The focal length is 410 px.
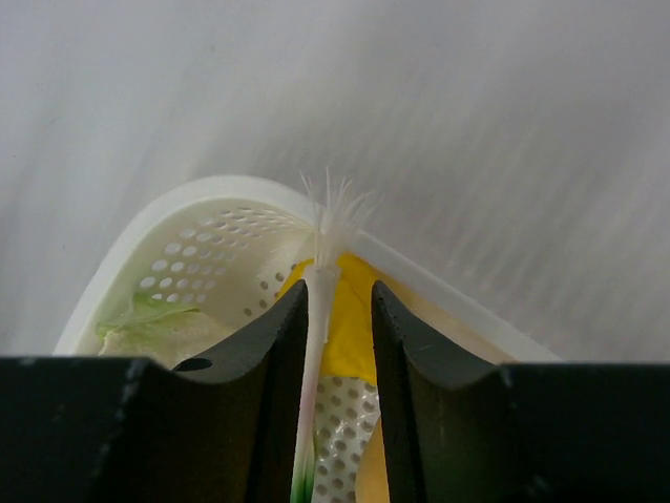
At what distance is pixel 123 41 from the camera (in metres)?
0.305

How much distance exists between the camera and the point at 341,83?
0.837 ft

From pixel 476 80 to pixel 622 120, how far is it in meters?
0.079

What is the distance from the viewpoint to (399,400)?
7.7cm

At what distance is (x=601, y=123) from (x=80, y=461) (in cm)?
25.5

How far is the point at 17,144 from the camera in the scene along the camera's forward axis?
0.337 meters

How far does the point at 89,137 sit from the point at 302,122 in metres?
0.179

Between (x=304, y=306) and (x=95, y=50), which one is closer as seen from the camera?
(x=304, y=306)

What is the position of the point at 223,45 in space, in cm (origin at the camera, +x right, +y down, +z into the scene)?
(-7.8, -14.4, 28.0)

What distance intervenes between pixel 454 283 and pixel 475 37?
0.142 m

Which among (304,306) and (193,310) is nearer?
(304,306)

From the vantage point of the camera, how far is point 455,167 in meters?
0.230

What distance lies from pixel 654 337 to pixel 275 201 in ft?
0.668

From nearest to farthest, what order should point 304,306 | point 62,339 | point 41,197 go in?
point 304,306, point 62,339, point 41,197

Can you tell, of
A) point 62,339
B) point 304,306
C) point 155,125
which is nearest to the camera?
point 304,306

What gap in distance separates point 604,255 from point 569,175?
4.5 cm

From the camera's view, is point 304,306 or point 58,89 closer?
point 304,306

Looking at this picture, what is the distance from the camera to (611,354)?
0.213 metres

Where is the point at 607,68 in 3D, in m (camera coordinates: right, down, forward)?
(0.145, -0.097, 0.212)

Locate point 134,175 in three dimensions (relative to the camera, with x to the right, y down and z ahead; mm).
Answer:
(-151, -58, 304)

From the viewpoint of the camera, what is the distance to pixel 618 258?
207mm

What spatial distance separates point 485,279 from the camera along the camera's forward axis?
0.741 feet

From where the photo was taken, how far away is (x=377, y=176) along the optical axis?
244 millimetres
